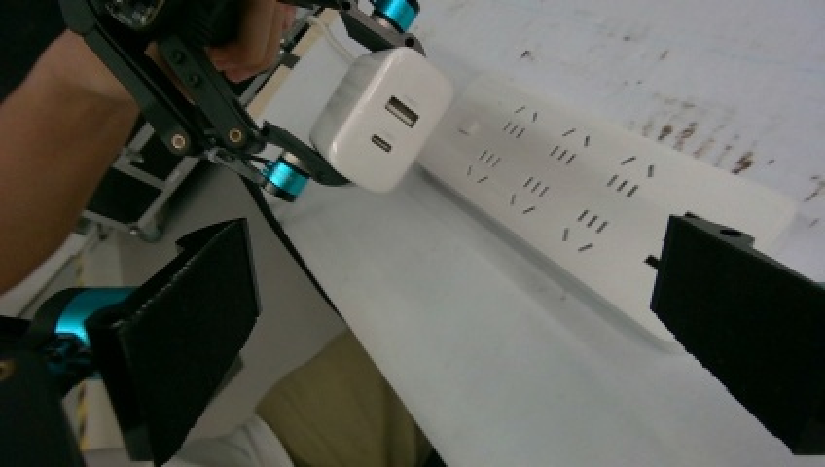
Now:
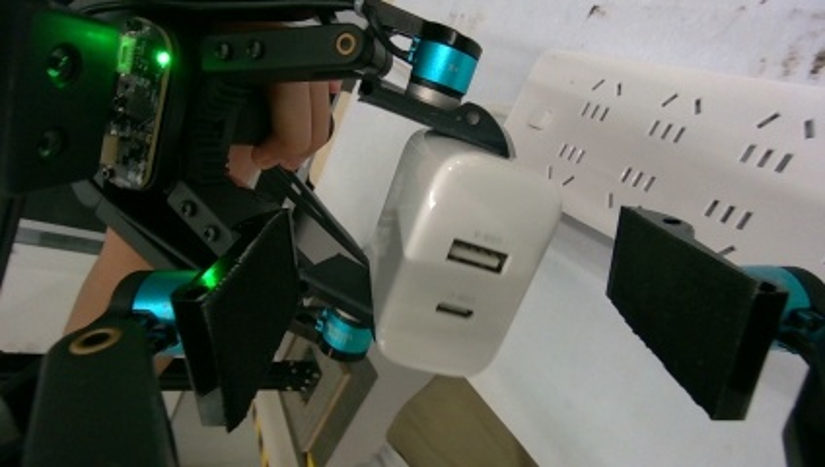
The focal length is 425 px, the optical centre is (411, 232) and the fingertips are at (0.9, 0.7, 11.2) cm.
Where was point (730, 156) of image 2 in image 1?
[601, 180]
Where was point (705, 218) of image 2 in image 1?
[577, 222]
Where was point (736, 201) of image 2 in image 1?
[599, 212]
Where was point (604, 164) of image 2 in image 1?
[513, 171]
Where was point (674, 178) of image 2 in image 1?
[561, 189]
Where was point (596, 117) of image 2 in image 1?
[513, 134]
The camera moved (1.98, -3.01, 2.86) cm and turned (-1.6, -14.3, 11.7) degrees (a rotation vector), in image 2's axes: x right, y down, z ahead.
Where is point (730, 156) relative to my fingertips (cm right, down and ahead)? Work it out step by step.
Same point in image 1: (601, 180)
Lens distortion: small
Without the rotation = (601, 180) rotated by (1.6, 14.3, -11.7) degrees = (729, 103)
Disparity in y = 103 − 156 = -53 px
Pixels from centre = 103 − 232 = -129 px
Depth = (focal length × move down − pixels from centre × move ahead) ÷ disparity = (425 × (-3.01) − (-129) × 2.86) ÷ (-53) = (-1279.25 − (-368.94)) ÷ (-53) = -910.31 ÷ (-53) = 17.2 cm
Right of the camera ≈ 13.1 cm
Down from the camera ≈ -3.1 cm
Offset = (right, down, depth) − fingertips = (13.1, -3.1, 17.2) − (0.9, 0.7, 11.2) = (12.2, -3.8, 6.0) cm
Between the fingers? no
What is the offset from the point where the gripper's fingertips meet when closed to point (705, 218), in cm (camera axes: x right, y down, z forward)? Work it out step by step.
Same point in image 1: (577, 222)
Lens distortion: small
Without the rotation = (577, 222) rotated by (1.6, 14.3, -11.7) degrees = (707, 158)
Disparity in y = 158 − 218 = -60 px
Pixels from centre = 158 − 232 = -74 px
Depth = (focal length × move down − pixels from centre × move ahead) ÷ disparity = (425 × (-3.01) − (-74) × 2.86) ÷ (-60) = (-1279.25 − (-211.64)) ÷ (-60) = -1067.61 ÷ (-60) = 17.8 cm
Right of the camera = (x − centre x) × depth ÷ focal length = (705 − 411) × 17.8 ÷ 425 = 12.3 cm
Down from the camera = (y − centre y) × depth ÷ focal length = (218 − 232) × 17.8 ÷ 425 = -0.6 cm
Offset = (right, down, depth) − fingertips = (12.3, -0.6, 17.8) − (0.9, 0.7, 11.2) = (11.4, -1.3, 6.6) cm
Between the fingers? no
